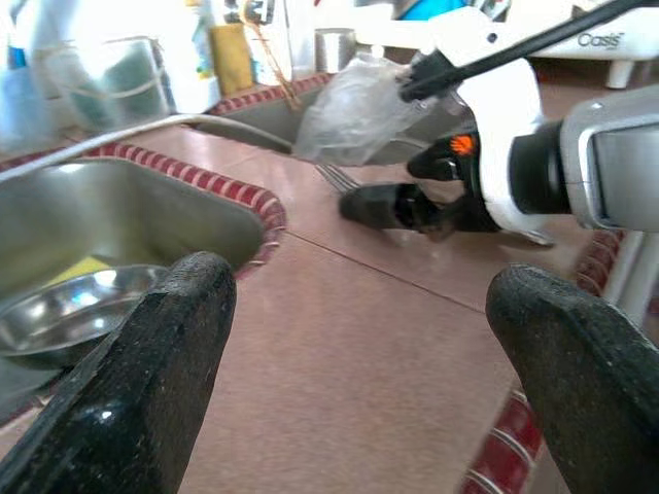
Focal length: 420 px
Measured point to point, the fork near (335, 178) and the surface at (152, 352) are 11 in apart.
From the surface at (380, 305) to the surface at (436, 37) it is 5 in.
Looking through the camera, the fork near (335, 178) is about 13 in away.
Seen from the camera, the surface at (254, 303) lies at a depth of 8 in.
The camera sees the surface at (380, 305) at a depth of 8 in.
